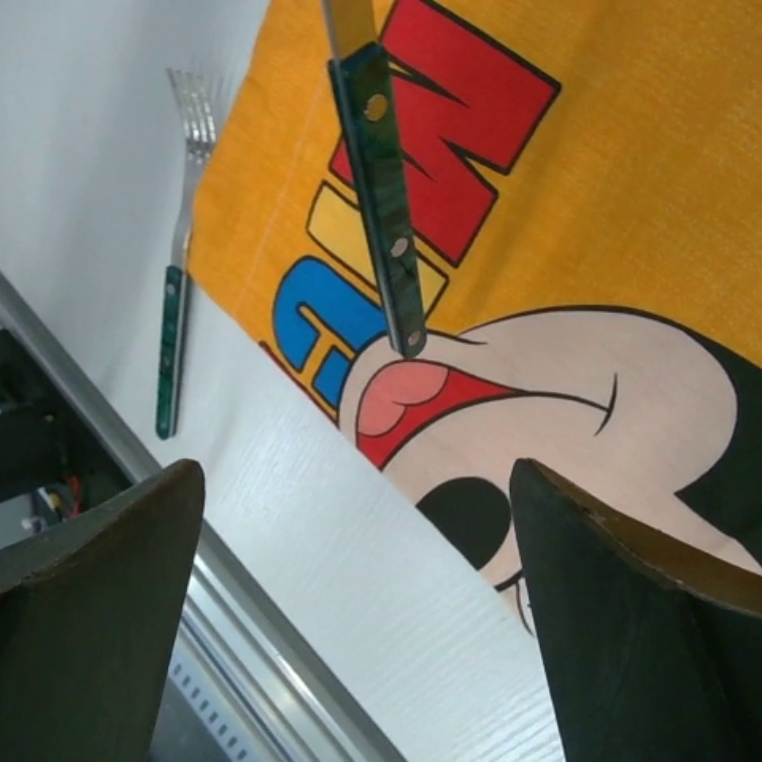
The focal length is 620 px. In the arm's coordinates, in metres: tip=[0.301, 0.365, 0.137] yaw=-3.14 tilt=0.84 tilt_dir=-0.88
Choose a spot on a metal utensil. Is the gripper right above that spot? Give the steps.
Metal utensil: at (186, 83)
Spot straight below the gripper: (531, 377)
Error right in the image ≈ -0.190 m
Error up in the image ≈ 0.125 m
Image right, in the arm's axes = (cos(yaw), sin(yaw)) = (cos(-3.14), sin(-3.14)) = (-1.000, -0.002)
Image up, in the arm's axes = (-sin(yaw), cos(yaw)) = (0.002, -1.000)
Move = error right · image right + error up · image up = -0.190 · (-1.000, -0.002) + 0.125 · (0.002, -1.000) = (0.190, -0.125) m
Goal = tip + move = (0.301, 0.365) + (0.190, -0.125) = (0.491, 0.240) m
Length of the move = √(0.190² + (-0.125)²) = 0.227 m
Lined up (within 0.02 m)? 0.227 ≥ 0.02, so no
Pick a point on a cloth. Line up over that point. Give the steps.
Cloth: at (645, 202)
Spot straight below the gripper: (531, 377)
Error right in the image ≈ 0.036 m
Error up in the image ≈ 0.066 m
Image right, in the arm's axes = (cos(yaw), sin(yaw)) = (cos(-3.14), sin(-3.14)) = (-1.000, -0.002)
Image up, in the arm's axes = (-sin(yaw), cos(yaw)) = (0.002, -1.000)
Move = error right · image right + error up · image up = 0.036 · (-1.000, -0.002) + 0.066 · (0.002, -1.000) = (-0.036, -0.066) m
Goal = tip + move = (0.301, 0.365) + (-0.036, -0.066) = (0.265, 0.299) m
Length of the move = √((-0.036)² + (-0.066)²) = 0.075 m
Lined up to begin with (within 0.02 m)? 0.075 ≥ 0.02, so no
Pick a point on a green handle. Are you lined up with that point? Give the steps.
Green handle: at (175, 294)
Spot straight below the gripper: (531, 377)
Error right in the image ≈ -0.207 m
Error up in the image ≈ 0.017 m
Image right, in the arm's axes = (cos(yaw), sin(yaw)) = (cos(-3.14), sin(-3.14)) = (-1.000, -0.002)
Image up, in the arm's axes = (-sin(yaw), cos(yaw)) = (0.002, -1.000)
Move = error right · image right + error up · image up = -0.207 · (-1.000, -0.002) + 0.017 · (0.002, -1.000) = (0.207, -0.017) m
Goal = tip + move = (0.301, 0.365) + (0.207, -0.017) = (0.508, 0.348) m
Length of the move = √(0.207² + (-0.017)²) = 0.208 m
Lined up (within 0.02 m)? 0.208 ≥ 0.02, so no
